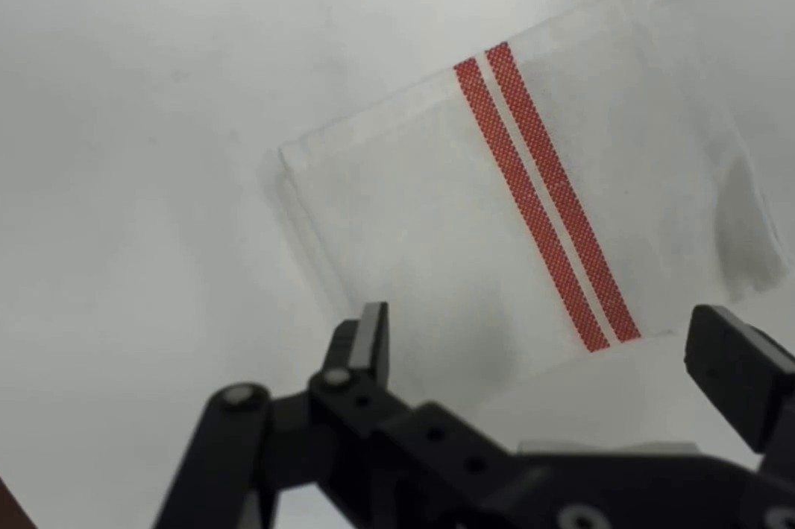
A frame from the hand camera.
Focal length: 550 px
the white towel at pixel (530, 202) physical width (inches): 5.8
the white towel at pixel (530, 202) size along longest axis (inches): 8.3
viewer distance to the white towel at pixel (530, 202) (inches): 9.9
